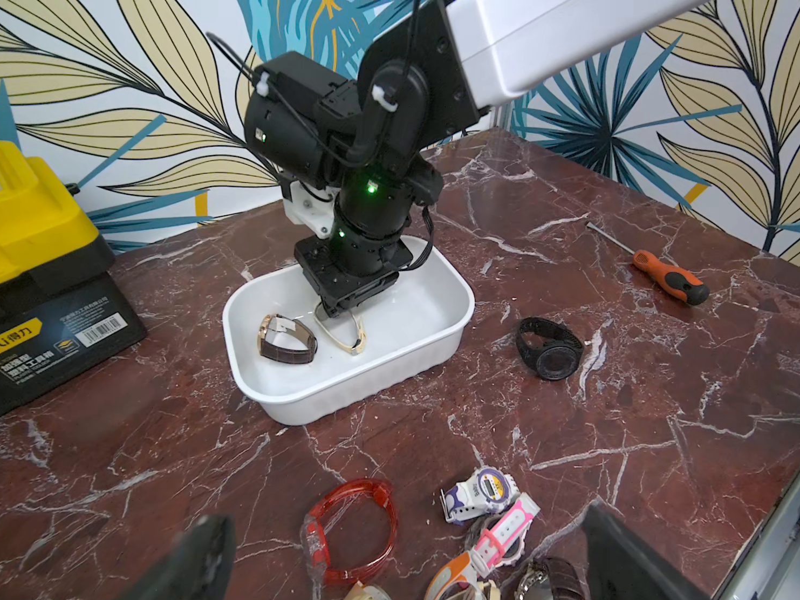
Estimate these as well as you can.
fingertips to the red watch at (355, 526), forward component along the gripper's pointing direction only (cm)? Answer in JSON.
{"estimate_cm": 13.5}
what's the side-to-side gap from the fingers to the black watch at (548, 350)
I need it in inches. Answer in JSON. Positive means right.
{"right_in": 5.6}
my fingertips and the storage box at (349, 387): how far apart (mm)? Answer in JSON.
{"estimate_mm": 259}
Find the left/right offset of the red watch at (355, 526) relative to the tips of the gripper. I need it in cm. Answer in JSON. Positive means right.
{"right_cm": -4.4}
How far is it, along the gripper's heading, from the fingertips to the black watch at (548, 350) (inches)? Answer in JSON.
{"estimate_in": 10.0}
